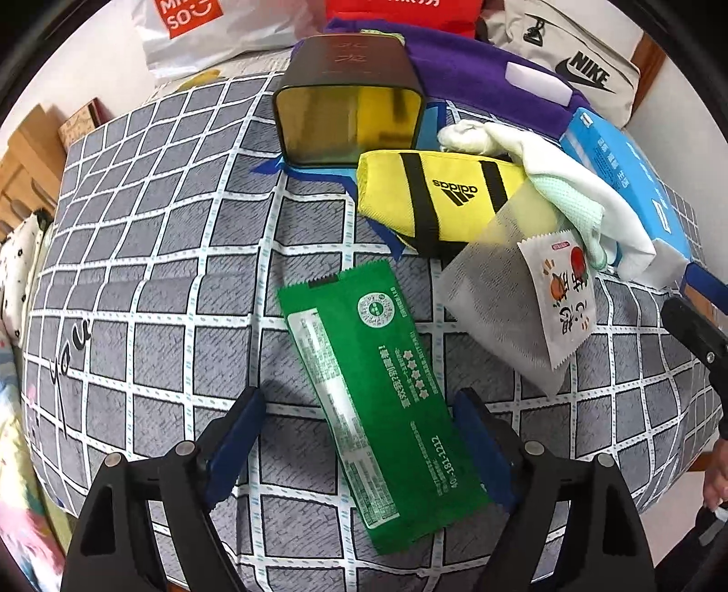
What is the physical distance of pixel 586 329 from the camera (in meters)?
0.117

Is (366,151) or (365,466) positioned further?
(366,151)

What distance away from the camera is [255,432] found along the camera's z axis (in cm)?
9.6

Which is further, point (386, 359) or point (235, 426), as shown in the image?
point (386, 359)

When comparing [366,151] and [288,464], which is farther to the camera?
[366,151]

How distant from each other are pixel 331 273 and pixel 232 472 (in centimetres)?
9.5

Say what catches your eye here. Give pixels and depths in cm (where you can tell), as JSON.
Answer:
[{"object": "grey checked bedsheet", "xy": [159, 273], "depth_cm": 13.0}, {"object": "blue tissue pack", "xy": [637, 182]}]

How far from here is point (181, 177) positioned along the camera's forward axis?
15.3 centimetres

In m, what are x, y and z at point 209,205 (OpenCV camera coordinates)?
(-0.089, -0.067, 0.141)

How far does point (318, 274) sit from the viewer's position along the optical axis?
0.130 metres

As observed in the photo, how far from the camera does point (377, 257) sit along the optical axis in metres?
0.134

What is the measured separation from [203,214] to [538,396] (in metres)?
0.210

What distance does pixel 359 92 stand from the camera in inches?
4.19

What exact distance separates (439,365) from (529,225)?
8.0 centimetres

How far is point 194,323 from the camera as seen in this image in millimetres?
119

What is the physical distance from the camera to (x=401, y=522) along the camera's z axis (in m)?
0.093

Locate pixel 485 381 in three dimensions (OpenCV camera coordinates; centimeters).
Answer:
(5.8, 3.0, 11.8)

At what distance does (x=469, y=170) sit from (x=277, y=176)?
11.4cm
